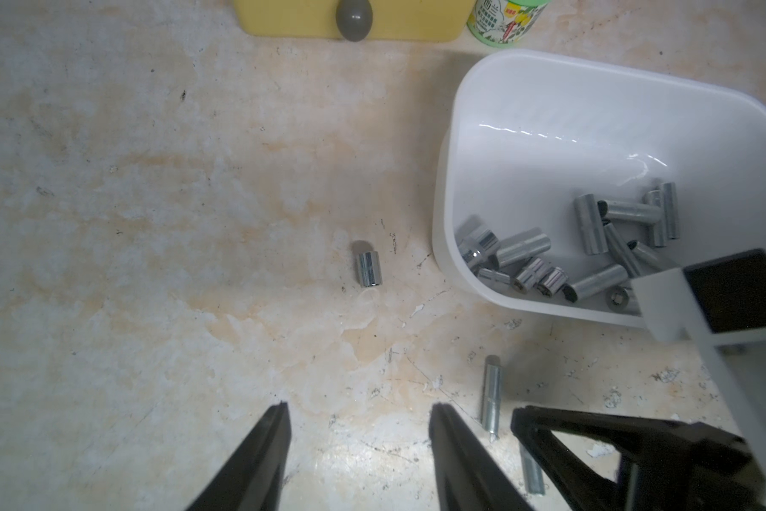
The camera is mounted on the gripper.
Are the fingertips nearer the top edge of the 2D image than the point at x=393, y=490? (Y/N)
Y
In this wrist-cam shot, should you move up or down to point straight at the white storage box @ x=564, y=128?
up
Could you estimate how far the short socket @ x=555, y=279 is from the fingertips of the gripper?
206 millimetres
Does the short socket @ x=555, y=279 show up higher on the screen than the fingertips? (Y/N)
Y
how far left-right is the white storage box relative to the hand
right 173 millimetres
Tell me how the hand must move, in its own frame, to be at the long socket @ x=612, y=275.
right 201 millimetres, down 31 millimetres, forward 139 millimetres
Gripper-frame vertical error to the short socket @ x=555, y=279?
down 32 millimetres
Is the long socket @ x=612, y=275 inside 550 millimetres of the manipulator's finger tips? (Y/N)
Y
